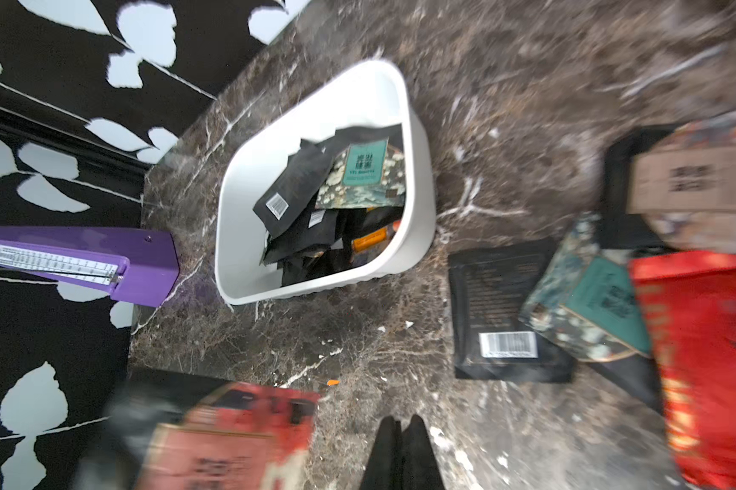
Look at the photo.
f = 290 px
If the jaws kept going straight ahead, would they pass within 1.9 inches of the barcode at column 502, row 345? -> no
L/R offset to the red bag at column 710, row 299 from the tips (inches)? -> Best guess: 6.3 inches to the right.
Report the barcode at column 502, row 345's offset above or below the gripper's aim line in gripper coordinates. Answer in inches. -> Move 2.0 inches down.
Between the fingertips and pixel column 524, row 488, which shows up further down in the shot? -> Pixel column 524, row 488 is further down in the shot.
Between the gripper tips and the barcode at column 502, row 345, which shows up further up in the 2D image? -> The barcode at column 502, row 345 is further up in the 2D image.
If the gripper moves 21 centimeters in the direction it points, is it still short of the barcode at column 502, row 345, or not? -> no
